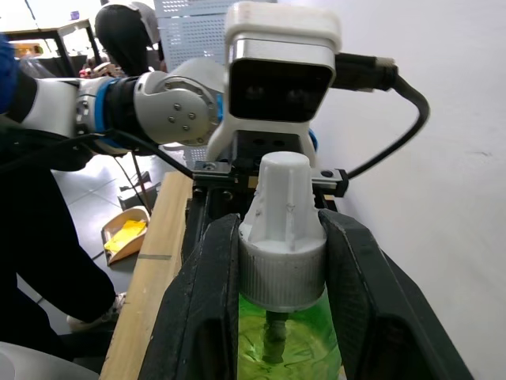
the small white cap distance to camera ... 0.08 m
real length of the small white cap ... 0.05 m
